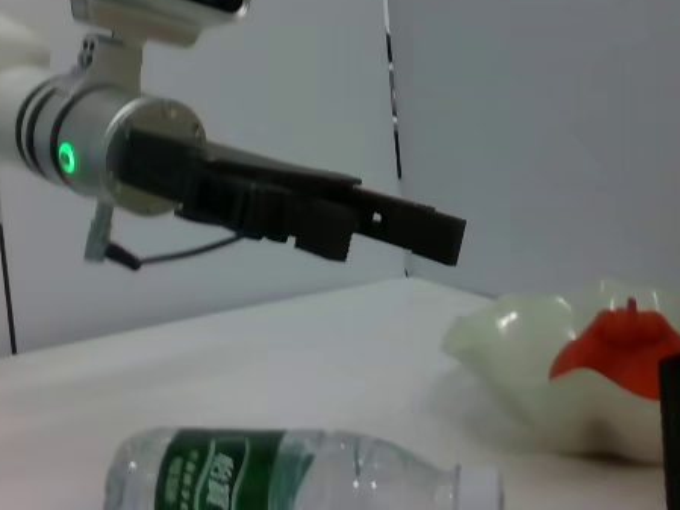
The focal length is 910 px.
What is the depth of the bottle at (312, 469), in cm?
41.0
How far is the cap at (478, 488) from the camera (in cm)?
39.3
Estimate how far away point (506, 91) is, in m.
0.811
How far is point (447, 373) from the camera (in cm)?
67.2
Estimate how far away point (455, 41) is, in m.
0.869
